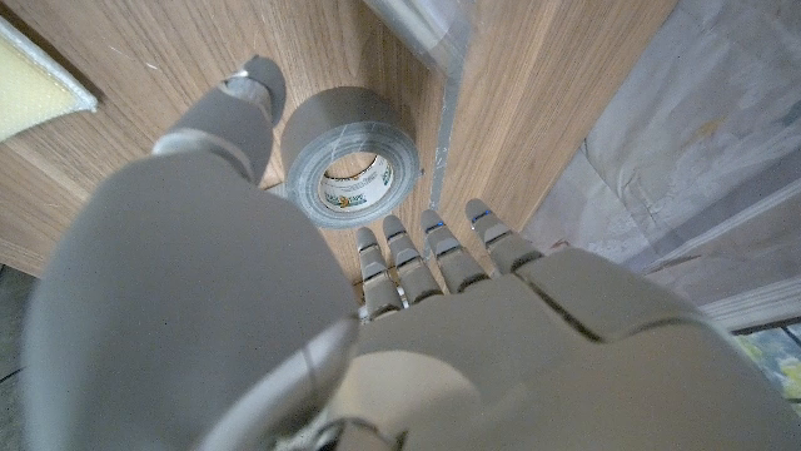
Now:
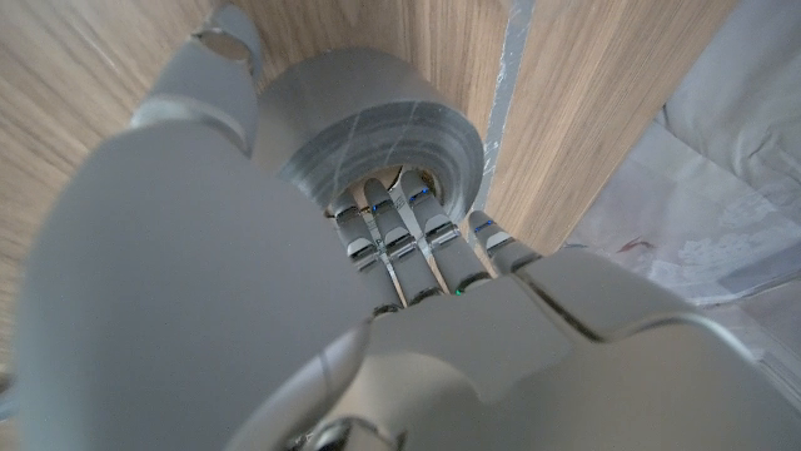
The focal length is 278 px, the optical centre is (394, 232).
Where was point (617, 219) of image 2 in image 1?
[552, 222]
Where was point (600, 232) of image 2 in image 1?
[541, 231]
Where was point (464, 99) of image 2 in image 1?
[420, 118]
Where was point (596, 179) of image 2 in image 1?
[537, 188]
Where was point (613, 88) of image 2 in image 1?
[534, 123]
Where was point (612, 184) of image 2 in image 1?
[551, 194]
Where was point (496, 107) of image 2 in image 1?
[442, 125]
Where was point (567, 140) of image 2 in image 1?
[503, 154]
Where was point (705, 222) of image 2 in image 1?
[600, 230]
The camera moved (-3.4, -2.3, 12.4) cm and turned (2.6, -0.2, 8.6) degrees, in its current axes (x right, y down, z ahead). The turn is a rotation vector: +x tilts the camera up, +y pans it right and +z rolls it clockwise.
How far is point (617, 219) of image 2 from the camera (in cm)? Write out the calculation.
Match in image 1: (552, 222)
Lens distortion: small
Corrected for the turn = (552, 222) rotated by (-2.6, 0.2, -8.6) degrees = (551, 211)
Parallax in x = 551 − 617 = -66 px
Pixels from centre = 551 − 394 = 157 px
Depth = (focal length × move right − pixels from centre × move ahead) ÷ parallax = (278 × (-3.4) − 157 × 12.4) ÷ (-66) = (-945.2 − 1946.8) ÷ (-66) = -2892 ÷ (-66) = 43.8 cm
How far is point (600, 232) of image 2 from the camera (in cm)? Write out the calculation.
Match in image 1: (541, 231)
Lens distortion: small
Corrected for the turn = (541, 231) rotated by (-2.6, 0.2, -8.6) degrees = (541, 222)
Parallax in x = 541 − 600 = -59 px
Pixels from centre = 541 − 394 = 147 px
Depth = (focal length × move right − pixels from centre × move ahead) ÷ parallax = (278 × (-3.4) − 147 × 12.4) ÷ (-59) = (-945.2 − 1822.8) ÷ (-59) = -2768 ÷ (-59) = 46.9 cm
